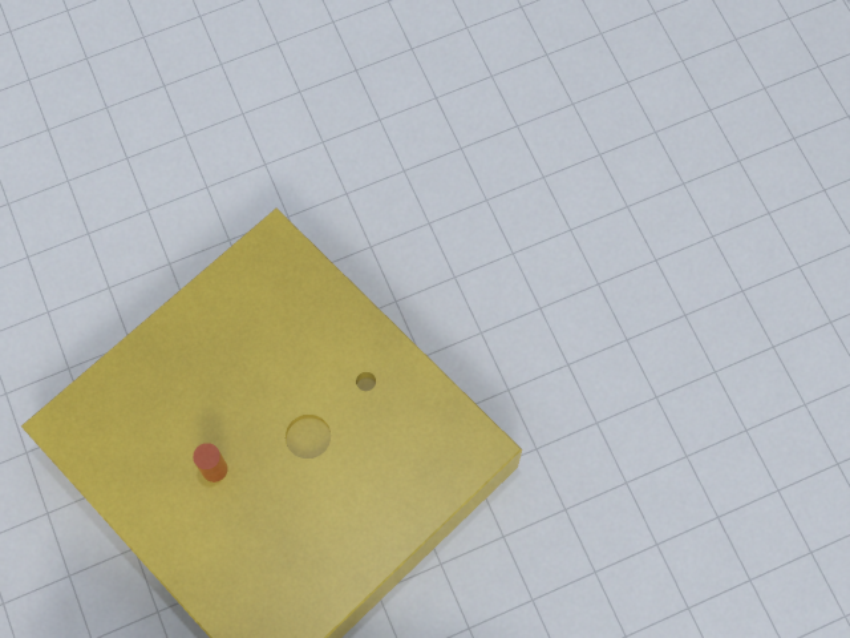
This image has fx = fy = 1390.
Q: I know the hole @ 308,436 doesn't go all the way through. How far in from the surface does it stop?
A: 0.3 cm
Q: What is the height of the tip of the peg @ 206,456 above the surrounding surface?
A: 1.5 cm
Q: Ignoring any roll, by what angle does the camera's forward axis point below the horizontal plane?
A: 70°
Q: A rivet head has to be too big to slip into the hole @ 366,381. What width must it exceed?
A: 0.6 cm
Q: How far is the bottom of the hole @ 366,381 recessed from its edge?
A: 0.5 cm
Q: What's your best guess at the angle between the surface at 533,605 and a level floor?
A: 0°
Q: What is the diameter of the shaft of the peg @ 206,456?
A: 0.7 cm
